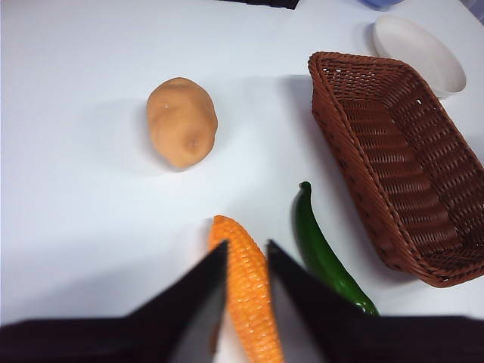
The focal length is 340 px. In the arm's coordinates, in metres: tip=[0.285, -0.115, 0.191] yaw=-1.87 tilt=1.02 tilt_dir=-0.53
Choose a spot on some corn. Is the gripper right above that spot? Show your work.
Corn: at (246, 295)
Spot straight below the gripper: (171, 341)
Error right in the image ≈ 0.042 m
Error up in the image ≈ 0.022 m
Image right, in the arm's axes = (cos(yaw), sin(yaw)) = (cos(-1.87), sin(-1.87)) = (-0.295, -0.956)
Image up, in the arm's axes = (-sin(yaw), cos(yaw)) = (0.956, -0.295)
Move = error right × image right + error up × image up = 0.042 × (-0.295, -0.956) + 0.022 × (0.956, -0.295) = (0.009, -0.047) m
Target = tip + move = (0.285, -0.115) + (0.009, -0.047) = (0.294, -0.162) m
Length of the move = √(0.009² + (-0.047)²) = 0.048 m
Lined up (within 0.02 m)? 0.048 ≥ 0.02, so no
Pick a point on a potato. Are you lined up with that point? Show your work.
Potato: at (181, 122)
Spot straight below the gripper: (171, 341)
Error right in the image ≈ -0.023 m, ignoring height (the point only appears right of the landing spot because of the viewpoint)
Error up in the image ≈ 0.162 m
Image right, in the arm's axes = (cos(yaw), sin(yaw)) = (cos(-1.87), sin(-1.87)) = (-0.295, -0.956)
Image up, in the arm's axes = (-sin(yaw), cos(yaw)) = (0.956, -0.295)
Move = error right × image right + error up × image up = -0.023 × (-0.295, -0.956) + 0.162 × (0.956, -0.295) = (0.162, -0.026) m
Target = tip + move = (0.285, -0.115) + (0.162, -0.026) = (0.447, -0.141) m
Length of the move = √(0.162² + (-0.026)²) = 0.164 m
Lined up (within 0.02 m)? 0.164 ≥ 0.02, so no
